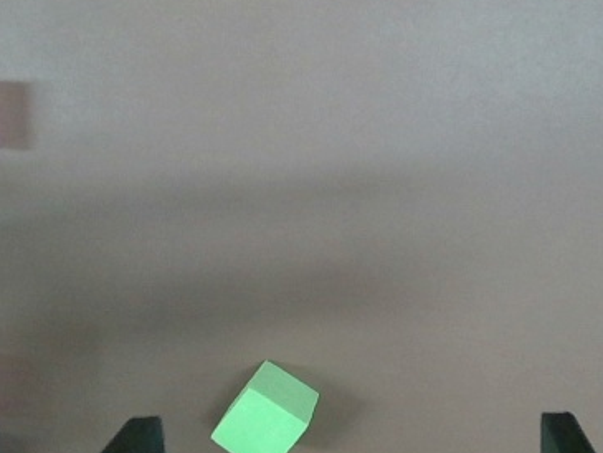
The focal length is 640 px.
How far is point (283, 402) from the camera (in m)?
0.532
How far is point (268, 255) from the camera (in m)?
0.570
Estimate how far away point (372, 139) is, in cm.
55.3
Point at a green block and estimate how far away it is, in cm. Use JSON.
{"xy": [266, 419], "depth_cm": 52.5}
